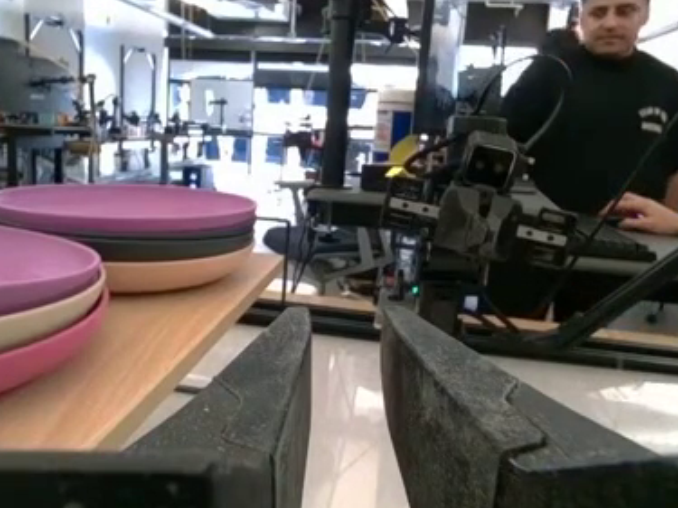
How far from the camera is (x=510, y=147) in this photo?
57.7 centimetres

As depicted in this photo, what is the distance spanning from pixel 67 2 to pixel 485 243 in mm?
5124

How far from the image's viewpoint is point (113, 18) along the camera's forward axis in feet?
15.140

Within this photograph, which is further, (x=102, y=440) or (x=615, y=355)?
(x=615, y=355)

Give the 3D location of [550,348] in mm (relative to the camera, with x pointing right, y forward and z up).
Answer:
(258, 742, -115)

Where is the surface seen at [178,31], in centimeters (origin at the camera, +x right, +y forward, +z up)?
(-135.2, 476.0, 186.3)

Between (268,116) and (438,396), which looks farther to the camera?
(268,116)

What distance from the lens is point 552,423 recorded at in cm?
6.6

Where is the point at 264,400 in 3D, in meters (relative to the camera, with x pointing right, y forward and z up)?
(-0.009, 0.070, -0.018)

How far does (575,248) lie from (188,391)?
29.41 inches

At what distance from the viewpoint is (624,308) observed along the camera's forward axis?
2.415ft

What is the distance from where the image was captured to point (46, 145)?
168.91 inches

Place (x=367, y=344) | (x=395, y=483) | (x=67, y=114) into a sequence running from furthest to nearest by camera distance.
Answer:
(x=67, y=114), (x=367, y=344), (x=395, y=483)

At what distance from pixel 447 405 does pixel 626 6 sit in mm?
1435

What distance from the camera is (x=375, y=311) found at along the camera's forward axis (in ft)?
2.733

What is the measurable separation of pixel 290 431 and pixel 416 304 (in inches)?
28.47

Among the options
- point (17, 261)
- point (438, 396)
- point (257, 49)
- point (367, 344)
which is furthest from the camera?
point (257, 49)

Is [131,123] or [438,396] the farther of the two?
[131,123]

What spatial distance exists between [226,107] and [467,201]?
4456mm

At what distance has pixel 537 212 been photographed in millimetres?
582

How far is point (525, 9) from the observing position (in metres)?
4.885

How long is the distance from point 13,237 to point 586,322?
0.657m

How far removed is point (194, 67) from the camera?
4730 millimetres
